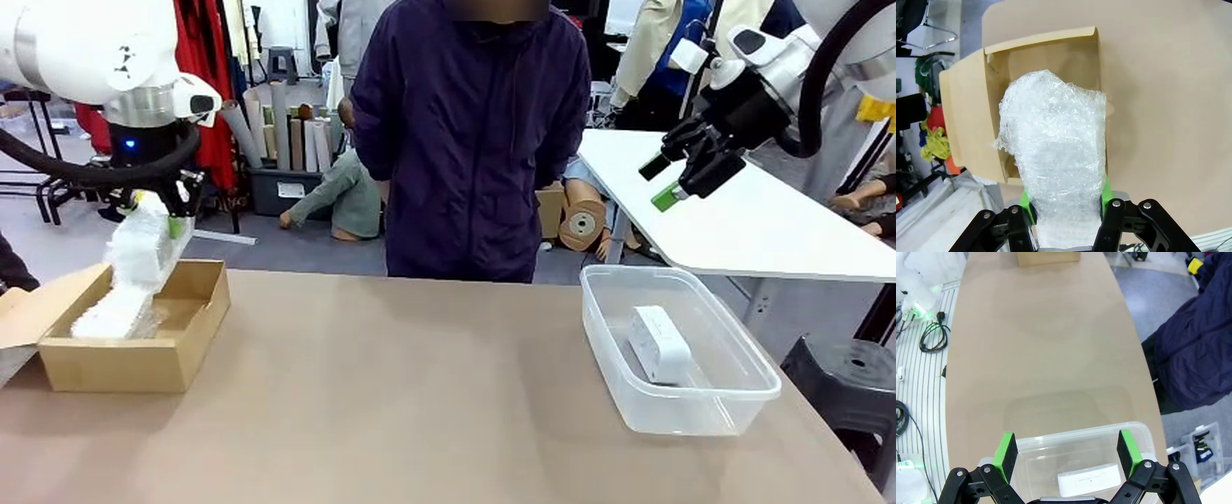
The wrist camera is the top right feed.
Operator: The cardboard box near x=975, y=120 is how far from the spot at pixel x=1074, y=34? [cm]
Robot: 22.9 cm.
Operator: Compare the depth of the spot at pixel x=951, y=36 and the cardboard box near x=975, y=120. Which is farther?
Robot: The spot at pixel x=951, y=36.
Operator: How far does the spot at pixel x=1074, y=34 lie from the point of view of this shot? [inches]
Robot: 9.5 in.
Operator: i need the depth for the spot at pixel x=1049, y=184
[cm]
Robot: 12.0 cm.
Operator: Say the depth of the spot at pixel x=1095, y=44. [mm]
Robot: 323 mm.
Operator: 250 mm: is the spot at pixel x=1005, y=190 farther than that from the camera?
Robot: Yep.
